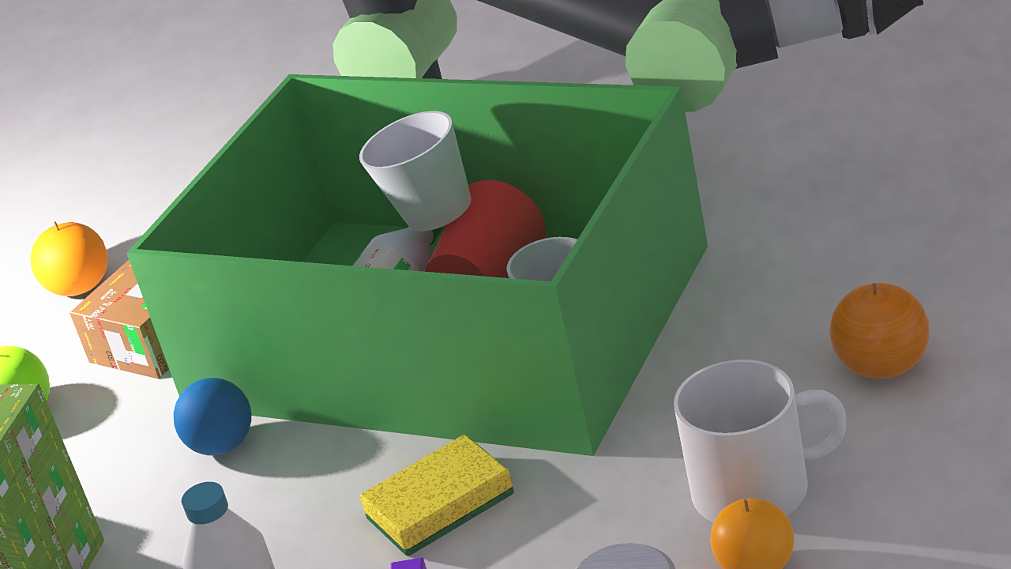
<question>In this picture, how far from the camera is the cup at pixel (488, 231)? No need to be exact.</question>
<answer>approximately 1.8 m</answer>
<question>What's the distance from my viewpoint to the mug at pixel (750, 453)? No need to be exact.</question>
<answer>approximately 1.5 m</answer>
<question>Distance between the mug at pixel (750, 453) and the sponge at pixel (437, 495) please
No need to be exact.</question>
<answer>approximately 0.3 m</answer>
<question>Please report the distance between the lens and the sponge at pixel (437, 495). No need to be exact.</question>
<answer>approximately 1.6 m</answer>
